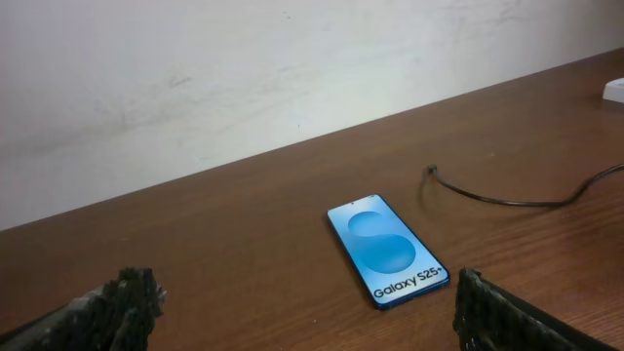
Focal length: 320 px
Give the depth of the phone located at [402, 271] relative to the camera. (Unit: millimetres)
~301 millimetres.
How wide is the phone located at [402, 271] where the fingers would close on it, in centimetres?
~7.4 centimetres.
